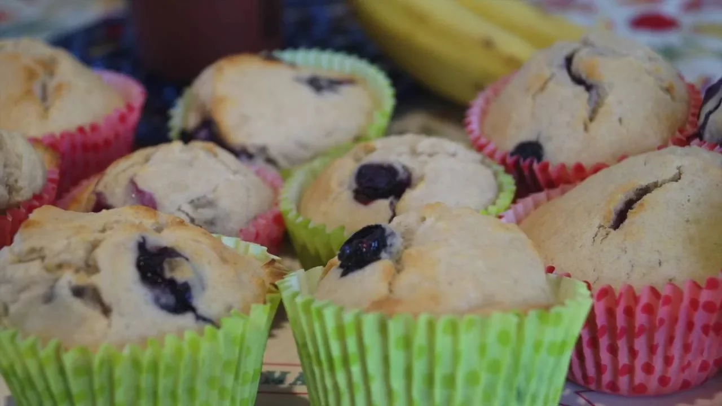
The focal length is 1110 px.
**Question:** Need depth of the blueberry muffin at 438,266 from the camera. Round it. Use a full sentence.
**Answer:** Seen from the camera, the blueberry muffin at 438,266 lies at a depth of 24 cm.

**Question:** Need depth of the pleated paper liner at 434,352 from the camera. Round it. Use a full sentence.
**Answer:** Seen from the camera, the pleated paper liner at 434,352 lies at a depth of 24 cm.

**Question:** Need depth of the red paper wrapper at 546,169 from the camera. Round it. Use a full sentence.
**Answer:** Seen from the camera, the red paper wrapper at 546,169 lies at a depth of 33 cm.

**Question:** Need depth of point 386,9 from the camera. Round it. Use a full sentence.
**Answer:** Seen from the camera, point 386,9 lies at a depth of 43 cm.

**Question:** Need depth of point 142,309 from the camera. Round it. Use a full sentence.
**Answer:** Seen from the camera, point 142,309 lies at a depth of 25 cm.

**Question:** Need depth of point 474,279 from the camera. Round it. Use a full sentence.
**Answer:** Seen from the camera, point 474,279 lies at a depth of 24 cm.

